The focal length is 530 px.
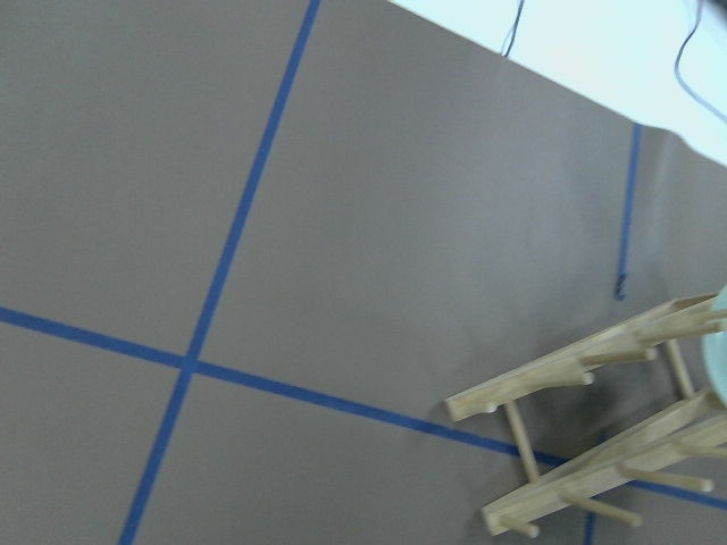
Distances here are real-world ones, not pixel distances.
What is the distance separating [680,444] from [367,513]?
28.9 centimetres

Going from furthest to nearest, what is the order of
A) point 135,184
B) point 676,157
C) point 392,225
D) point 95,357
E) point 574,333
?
point 676,157 → point 574,333 → point 392,225 → point 135,184 → point 95,357

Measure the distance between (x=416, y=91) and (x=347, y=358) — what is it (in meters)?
0.278

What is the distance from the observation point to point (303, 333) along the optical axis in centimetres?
44.6

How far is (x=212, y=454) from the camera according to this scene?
0.403 meters

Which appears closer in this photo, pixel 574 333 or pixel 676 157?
pixel 574 333

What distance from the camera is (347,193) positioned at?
0.486 m

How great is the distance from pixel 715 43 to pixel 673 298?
54.6 cm

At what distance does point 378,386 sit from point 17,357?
275 millimetres

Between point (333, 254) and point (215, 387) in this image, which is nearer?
point (215, 387)

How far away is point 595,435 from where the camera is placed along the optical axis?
0.521 meters

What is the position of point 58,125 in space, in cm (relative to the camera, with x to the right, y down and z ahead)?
(-24.1, -11.9, 41.5)

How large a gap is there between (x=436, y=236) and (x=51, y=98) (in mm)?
346

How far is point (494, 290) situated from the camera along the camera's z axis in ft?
1.695

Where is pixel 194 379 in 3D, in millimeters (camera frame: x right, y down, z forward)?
(-131, 81, 410)

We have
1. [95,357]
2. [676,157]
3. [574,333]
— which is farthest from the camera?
[676,157]

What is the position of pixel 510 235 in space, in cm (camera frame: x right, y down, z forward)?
(14.8, -4.1, 53.6)

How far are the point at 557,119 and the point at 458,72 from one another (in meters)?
0.127

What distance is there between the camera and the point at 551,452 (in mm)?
500

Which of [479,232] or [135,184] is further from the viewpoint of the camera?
[479,232]

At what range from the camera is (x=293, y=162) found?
474mm

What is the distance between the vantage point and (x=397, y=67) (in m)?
0.532

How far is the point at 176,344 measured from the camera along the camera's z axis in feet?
1.349
